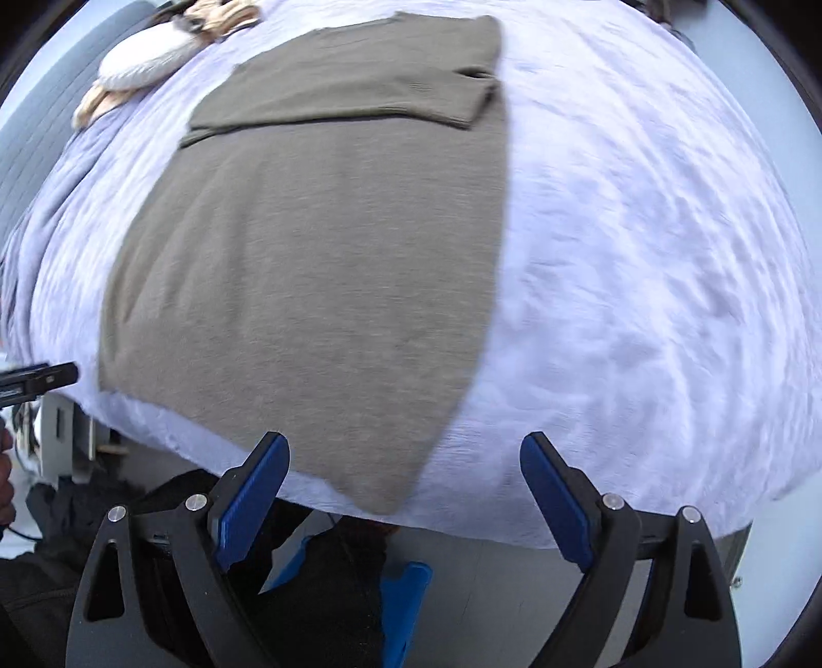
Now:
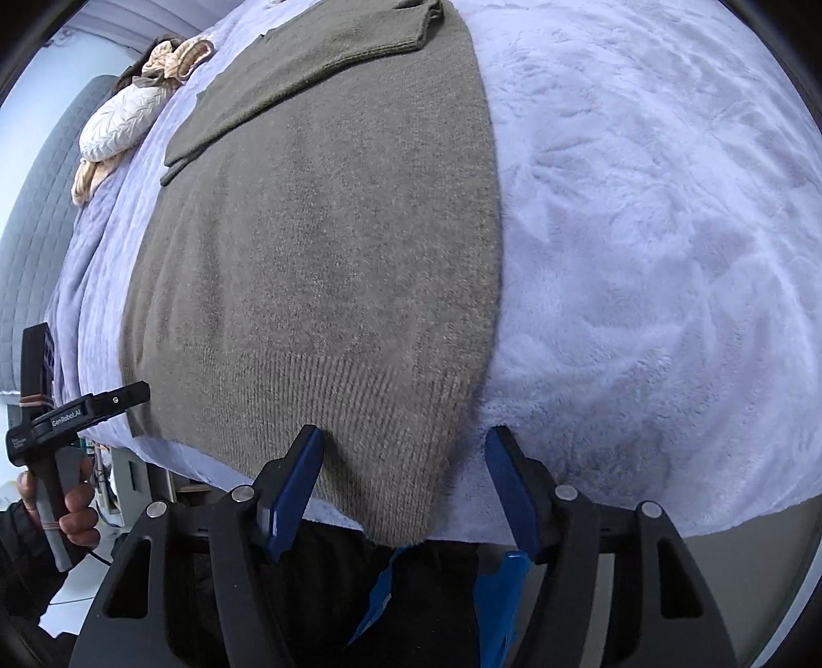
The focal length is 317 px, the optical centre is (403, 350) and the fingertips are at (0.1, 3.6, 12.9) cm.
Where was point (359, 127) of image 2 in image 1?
[404, 188]
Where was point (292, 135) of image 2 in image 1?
[339, 165]
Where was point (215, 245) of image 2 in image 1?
[243, 238]
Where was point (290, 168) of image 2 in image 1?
[335, 199]
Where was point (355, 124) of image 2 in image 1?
[401, 183]
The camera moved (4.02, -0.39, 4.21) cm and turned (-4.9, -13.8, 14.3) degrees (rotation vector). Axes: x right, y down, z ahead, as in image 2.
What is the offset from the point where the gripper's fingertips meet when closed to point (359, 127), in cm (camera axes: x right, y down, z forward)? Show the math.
Same point in image 1: (404, 188)
Lens distortion: large, but it mostly cancels out here
Without the rotation = (404, 188) rotated by (4.9, 13.8, -14.3) degrees = (436, 145)
Parallax in x = 436 - 359 = 77 px
Pixels from centre = 436 - 403 = 33 px
Depth = (focal length × move right - pixels from centre × move ahead) / parallax = (317 × 4.02 - 33 × 4.21) / 77 = (1274.34 - 138.93) / 77 = 1135.41 / 77 = 14.7 cm
Right of the camera ≈ -2.5 cm
Down from the camera ≈ -12.7 cm
Offset = (right, down, depth) - fingertips = (-2.5, -12.7, 14.7) - (0.1, 3.6, 12.9) = (-2.6, -16.3, 1.8) cm
If I closed now, would that point be between the fingertips? no
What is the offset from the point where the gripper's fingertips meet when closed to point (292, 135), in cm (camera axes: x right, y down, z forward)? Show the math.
Same point in image 1: (339, 165)
Lens distortion: too large to triangulate
Depth by eye ≈ 17.5 cm
Right of the camera ≈ -7.8 cm
Down from the camera ≈ -15.1 cm
Offset = (right, down, depth) - fingertips = (-7.8, -15.1, 17.5) - (0.1, 3.6, 12.9) = (-7.9, -18.7, 4.6) cm
If I closed now, would that point be between the fingertips? no
